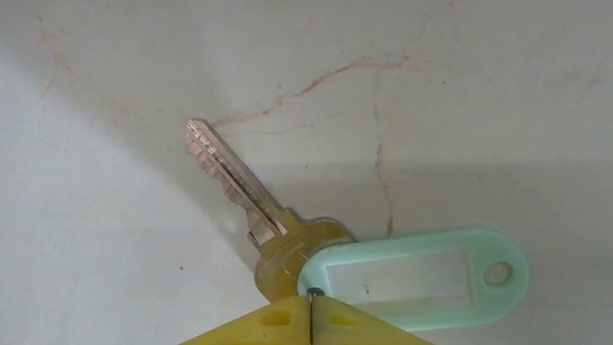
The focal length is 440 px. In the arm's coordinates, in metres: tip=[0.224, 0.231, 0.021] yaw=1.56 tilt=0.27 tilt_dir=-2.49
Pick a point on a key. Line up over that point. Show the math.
Key: pixel (236, 187)
Going straight down, the gripper lands at: (316, 304)
Gap right in the picture: about -0.018 m
Gap up in the picture: about 0.027 m
Picture right, in the arm's axes = (cos(yaw), sin(yaw)) = (cos(1.56), sin(1.56)) = (0.011, 1.000)
Picture up, in the arm's axes = (-sin(yaw), cos(yaw)) = (-1.000, 0.011)
Move = gap right * picture right + gap up * picture up = -0.018 * (0.011, 1.000) + 0.027 * (-1.000, 0.011) = (-0.027, -0.018) m
Target = tip + move = (0.224, 0.231) + (-0.027, -0.018) = (0.197, 0.213) m
Length of the move = sqrt((-0.027)^2 + (-0.018)^2) = 0.032 m
Already lined up (within 0.02 m)? 0.032 >= 0.02, so no
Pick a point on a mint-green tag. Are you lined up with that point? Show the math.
Mint-green tag: pixel (425, 276)
Going straight down, the gripper lands at: (316, 304)
Gap right in the picture: about 0.024 m
Gap up in the picture: about 0.009 m
Picture right, in the arm's axes = (cos(yaw), sin(yaw)) = (cos(1.56), sin(1.56)) = (0.011, 1.000)
Picture up, in the arm's axes = (-sin(yaw), cos(yaw)) = (-1.000, 0.011)
Move = gap right * picture right + gap up * picture up = 0.024 * (0.011, 1.000) + 0.009 * (-1.000, 0.011) = (-0.009, 0.024) m
Target = tip + move = (0.224, 0.231) + (-0.009, 0.024) = (0.215, 0.255) m
Length of the move = sqrt((-0.009)^2 + 0.024^2) = 0.026 m
Lined up (within 0.02 m)? 0.026 >= 0.02, so no
